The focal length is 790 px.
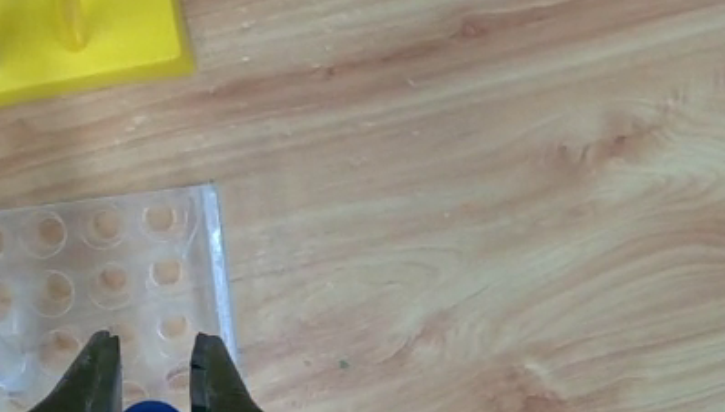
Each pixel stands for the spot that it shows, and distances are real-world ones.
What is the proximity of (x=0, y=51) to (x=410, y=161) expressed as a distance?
149mm

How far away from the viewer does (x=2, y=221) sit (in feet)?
0.834

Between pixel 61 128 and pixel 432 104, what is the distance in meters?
0.135

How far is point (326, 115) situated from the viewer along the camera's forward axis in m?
0.289

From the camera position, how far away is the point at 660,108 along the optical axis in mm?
325

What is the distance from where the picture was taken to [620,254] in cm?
32.0

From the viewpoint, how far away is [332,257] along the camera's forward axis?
28.9 centimetres

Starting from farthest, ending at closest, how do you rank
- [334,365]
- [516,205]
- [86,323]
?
[516,205]
[334,365]
[86,323]

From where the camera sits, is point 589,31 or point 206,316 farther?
point 589,31

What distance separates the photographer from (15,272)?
255 mm

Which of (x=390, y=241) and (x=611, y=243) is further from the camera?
(x=611, y=243)

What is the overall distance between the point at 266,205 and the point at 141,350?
6.9cm

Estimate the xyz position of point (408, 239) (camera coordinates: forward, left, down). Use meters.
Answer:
(0.297, -0.015, 0.013)

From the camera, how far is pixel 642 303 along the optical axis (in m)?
0.322

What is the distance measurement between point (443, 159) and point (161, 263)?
0.361 ft

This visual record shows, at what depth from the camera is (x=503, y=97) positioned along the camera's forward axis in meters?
0.308

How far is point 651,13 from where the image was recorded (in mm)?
325

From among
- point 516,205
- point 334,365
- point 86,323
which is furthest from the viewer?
point 516,205

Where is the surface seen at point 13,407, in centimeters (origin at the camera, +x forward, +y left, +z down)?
(25.3, 12.1, 7.1)

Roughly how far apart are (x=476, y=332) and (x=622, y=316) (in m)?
0.057

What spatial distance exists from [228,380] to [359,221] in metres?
0.178

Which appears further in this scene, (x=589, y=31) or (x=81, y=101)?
(x=589, y=31)

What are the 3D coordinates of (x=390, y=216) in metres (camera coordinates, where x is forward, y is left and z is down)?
(0.295, -0.009, 0.004)
